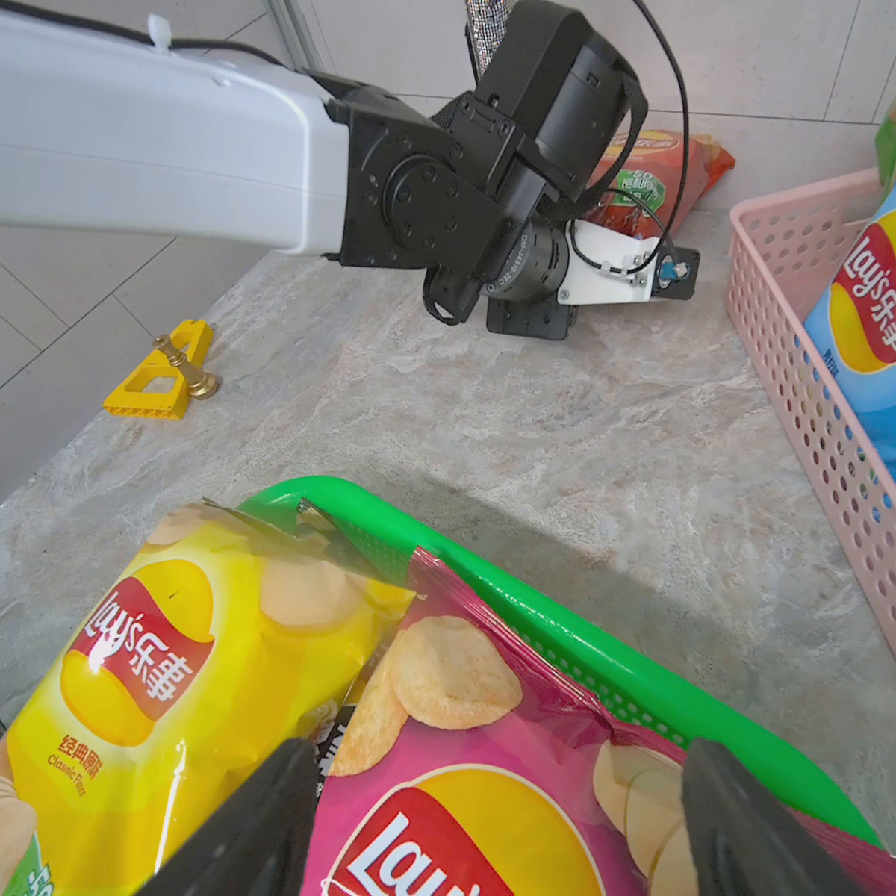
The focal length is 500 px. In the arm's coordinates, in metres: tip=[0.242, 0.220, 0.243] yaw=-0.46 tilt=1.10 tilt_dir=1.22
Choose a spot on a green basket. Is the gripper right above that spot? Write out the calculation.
Green basket: at (647, 695)
Spot straight below the gripper: (561, 806)
Gap right in the picture ≈ 0.037 m
Gap up in the picture ≈ 0.042 m
Picture right, in the arm's axes = (cos(yaw), sin(yaw)) = (cos(-0.46), sin(-0.46)) = (0.896, -0.444)
Picture up, in the arm's axes = (-sin(yaw), cos(yaw)) = (0.444, 0.896)
Move = gap right × picture right + gap up × picture up = 0.037 × (0.896, -0.444) + 0.042 × (0.444, 0.896) = (0.052, 0.021) m
Goal = tip + move = (0.242, 0.220) + (0.052, 0.021) = (0.294, 0.241) m
Length of the move = √(0.052² + 0.021²) = 0.056 m
Lined up (within 0.02 m)? 0.056 ≥ 0.02, so no
